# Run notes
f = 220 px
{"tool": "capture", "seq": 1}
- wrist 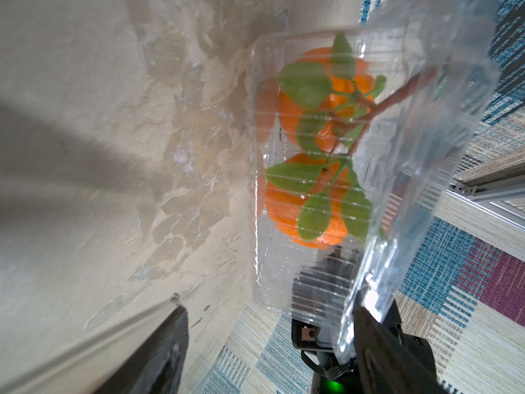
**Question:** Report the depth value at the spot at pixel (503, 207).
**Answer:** Looks like 527 millimetres.

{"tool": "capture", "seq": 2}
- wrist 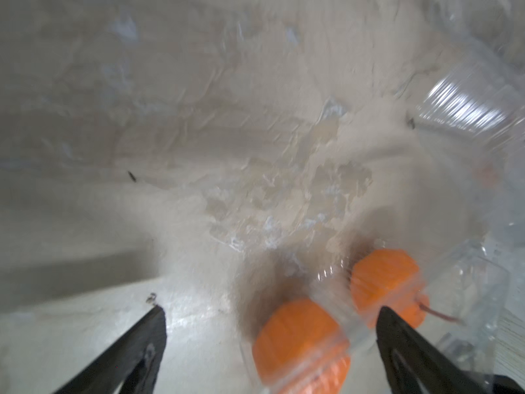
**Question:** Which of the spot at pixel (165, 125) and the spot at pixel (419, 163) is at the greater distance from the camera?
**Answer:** It would be the spot at pixel (419, 163).

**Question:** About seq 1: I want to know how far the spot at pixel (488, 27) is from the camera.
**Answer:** Roughly 229 millimetres from the viewpoint.

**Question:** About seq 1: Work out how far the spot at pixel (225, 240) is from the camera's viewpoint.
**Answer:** 233 millimetres or so.

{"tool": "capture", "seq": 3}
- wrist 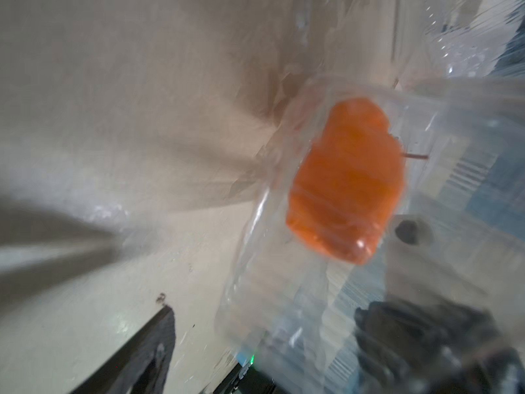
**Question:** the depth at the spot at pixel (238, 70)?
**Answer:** It's about 93 millimetres away.

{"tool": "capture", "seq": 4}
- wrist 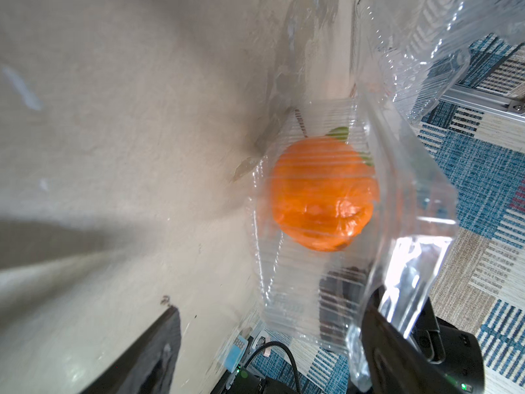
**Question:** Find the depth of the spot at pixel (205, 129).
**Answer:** That's 103 millimetres.

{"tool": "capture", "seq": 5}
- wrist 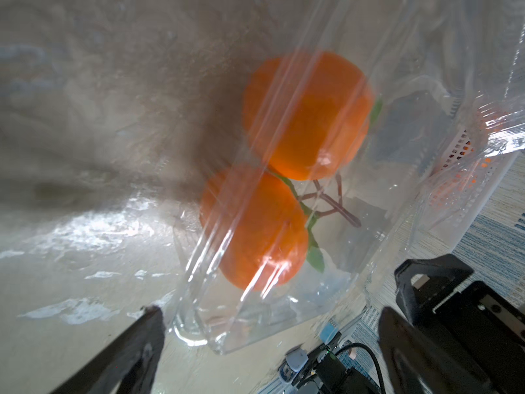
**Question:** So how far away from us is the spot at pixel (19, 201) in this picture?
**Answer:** Close to 88 millimetres.

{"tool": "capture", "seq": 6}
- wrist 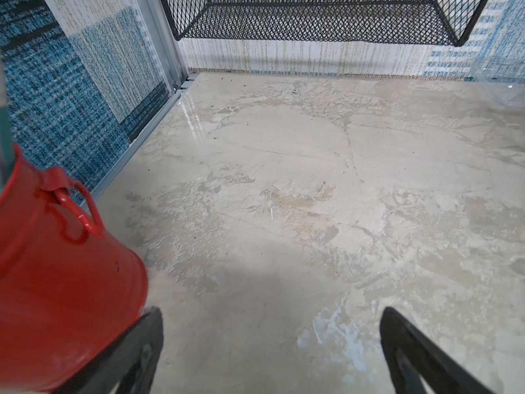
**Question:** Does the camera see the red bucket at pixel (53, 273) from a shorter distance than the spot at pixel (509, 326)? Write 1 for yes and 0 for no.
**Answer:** 1

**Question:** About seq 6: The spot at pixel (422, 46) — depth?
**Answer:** 310 millimetres or so.

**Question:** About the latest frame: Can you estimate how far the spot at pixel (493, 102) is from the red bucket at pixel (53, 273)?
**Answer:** Straight line: 454 millimetres.

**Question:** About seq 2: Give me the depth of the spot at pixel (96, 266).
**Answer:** 100 millimetres from the camera.

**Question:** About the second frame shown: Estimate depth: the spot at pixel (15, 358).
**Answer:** Estimated at 95 millimetres.

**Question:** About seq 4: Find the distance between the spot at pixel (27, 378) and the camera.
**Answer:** The spot at pixel (27, 378) sits about 82 millimetres away.

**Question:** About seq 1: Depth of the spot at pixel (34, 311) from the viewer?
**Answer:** 88 millimetres, roughly.

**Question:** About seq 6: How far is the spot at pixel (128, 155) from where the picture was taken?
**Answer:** It's 280 millimetres away.

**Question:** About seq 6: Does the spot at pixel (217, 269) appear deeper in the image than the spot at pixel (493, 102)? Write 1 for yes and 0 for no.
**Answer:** 0

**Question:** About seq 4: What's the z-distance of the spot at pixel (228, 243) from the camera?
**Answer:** About 184 millimetres from the camera.

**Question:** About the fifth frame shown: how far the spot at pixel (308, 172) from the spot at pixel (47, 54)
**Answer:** It's about 108 millimetres.

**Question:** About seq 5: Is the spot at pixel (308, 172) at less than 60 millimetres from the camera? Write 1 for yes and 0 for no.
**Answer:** 0

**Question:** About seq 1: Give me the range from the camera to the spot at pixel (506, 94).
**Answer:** Roughly 295 millimetres from the viewpoint.

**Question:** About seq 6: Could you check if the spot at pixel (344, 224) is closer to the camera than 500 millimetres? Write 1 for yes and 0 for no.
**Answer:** 1

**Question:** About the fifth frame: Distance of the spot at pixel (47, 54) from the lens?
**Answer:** Looks like 74 millimetres.

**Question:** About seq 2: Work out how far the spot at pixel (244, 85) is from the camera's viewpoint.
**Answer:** Somewhere near 111 millimetres.

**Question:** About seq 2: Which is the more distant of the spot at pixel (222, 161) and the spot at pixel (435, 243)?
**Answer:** I think the spot at pixel (435, 243).

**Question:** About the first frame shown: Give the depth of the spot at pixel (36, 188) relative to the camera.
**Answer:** 69 millimetres.

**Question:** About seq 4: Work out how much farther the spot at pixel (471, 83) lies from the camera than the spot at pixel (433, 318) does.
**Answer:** My estimate is 305 millimetres.

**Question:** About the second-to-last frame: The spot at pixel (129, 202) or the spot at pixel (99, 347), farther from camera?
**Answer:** My answer is the spot at pixel (99, 347).

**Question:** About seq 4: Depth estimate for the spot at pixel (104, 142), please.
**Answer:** Somewhere near 69 millimetres.

